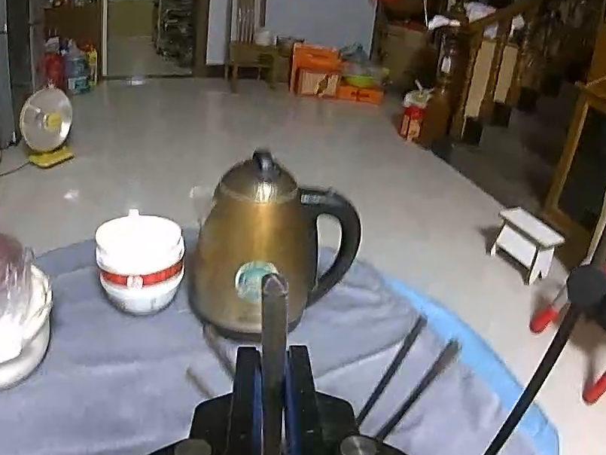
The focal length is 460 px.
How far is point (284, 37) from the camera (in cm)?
447.5
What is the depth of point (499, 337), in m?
1.52
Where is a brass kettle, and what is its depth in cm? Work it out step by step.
Location: (258, 229)
Edge pixels: (221, 331), (306, 187)
Size in the image = √((306 - 221)² + (331 - 187)²) = 167 px
Real size ≈ 21.3 cm
Depth = focal length × real size / size in the image = 460 × 21.3 / 167 = 58.7 cm
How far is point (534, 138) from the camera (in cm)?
269.3
